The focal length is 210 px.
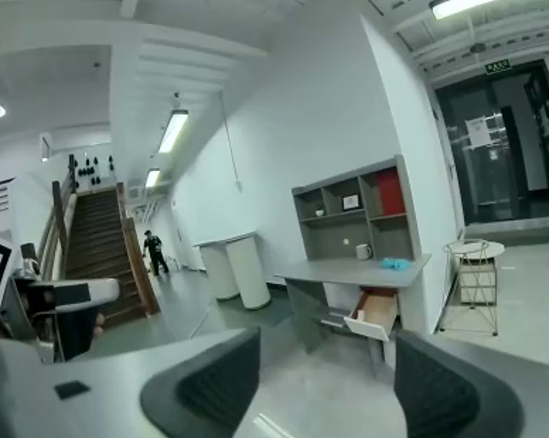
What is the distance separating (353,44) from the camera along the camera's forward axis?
1.192 m

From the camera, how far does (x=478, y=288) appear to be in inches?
48.67

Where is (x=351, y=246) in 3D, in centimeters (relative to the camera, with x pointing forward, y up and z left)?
(151.6, -20.8, -57.1)

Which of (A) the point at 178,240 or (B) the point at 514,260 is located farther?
(A) the point at 178,240

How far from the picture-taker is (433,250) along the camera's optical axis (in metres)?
1.266

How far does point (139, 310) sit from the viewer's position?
273.5 cm

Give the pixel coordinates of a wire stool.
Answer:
(478,277)

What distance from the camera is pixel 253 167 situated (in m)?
2.363

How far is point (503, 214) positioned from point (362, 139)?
3.157m

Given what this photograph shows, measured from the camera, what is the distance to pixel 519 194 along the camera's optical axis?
6.363ft

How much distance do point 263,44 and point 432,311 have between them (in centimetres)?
279.0

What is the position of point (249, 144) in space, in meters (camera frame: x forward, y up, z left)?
(2.359, 0.819, 0.289)

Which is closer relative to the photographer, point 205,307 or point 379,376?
point 379,376

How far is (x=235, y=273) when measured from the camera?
216.4 cm

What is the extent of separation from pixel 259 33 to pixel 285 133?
112.9cm

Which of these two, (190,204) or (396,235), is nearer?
(396,235)

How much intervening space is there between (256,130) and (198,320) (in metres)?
2.143

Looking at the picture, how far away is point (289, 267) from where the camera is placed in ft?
5.497

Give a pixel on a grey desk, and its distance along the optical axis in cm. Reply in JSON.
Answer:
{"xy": [354, 277], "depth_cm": 106.7}
